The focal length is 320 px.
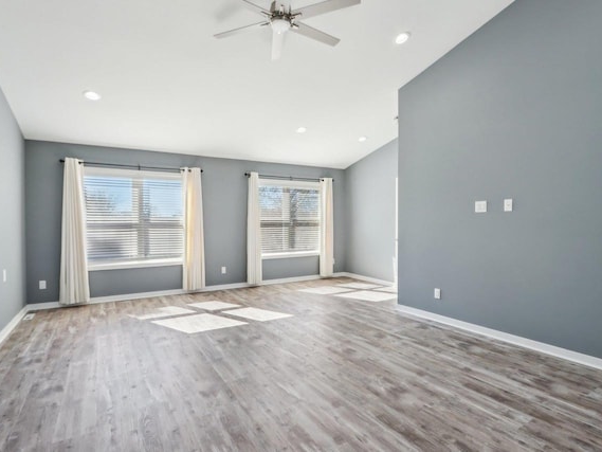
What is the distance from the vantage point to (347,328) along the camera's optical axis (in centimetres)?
374

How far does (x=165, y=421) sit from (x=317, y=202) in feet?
18.6

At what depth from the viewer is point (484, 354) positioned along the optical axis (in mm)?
3003

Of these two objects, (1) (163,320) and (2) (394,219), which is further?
(2) (394,219)

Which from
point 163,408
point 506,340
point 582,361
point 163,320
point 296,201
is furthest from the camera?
point 296,201

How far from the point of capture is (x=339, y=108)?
4.76 meters

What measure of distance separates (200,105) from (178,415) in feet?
11.8

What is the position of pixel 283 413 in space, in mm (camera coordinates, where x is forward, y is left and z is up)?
(2060, 115, -1187)

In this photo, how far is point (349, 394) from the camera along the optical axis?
2285mm

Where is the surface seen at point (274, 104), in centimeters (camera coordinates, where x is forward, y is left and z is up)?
(445, 36, 167)

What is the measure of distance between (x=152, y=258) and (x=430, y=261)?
14.3 ft

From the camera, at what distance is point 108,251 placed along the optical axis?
512 centimetres

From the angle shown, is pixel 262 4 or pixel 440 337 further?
pixel 440 337

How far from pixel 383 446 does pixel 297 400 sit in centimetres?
66

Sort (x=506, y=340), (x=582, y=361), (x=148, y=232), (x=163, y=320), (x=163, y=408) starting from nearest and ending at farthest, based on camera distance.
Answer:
(x=163, y=408) < (x=582, y=361) < (x=506, y=340) < (x=163, y=320) < (x=148, y=232)

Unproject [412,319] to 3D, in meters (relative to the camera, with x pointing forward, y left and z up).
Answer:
(4.09, -1.39, -1.17)

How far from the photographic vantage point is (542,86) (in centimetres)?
309

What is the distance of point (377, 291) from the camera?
575cm

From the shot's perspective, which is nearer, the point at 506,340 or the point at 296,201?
the point at 506,340

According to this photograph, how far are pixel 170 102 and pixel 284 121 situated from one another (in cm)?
163

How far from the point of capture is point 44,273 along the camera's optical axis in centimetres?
465

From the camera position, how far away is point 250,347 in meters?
3.19

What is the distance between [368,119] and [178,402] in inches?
181
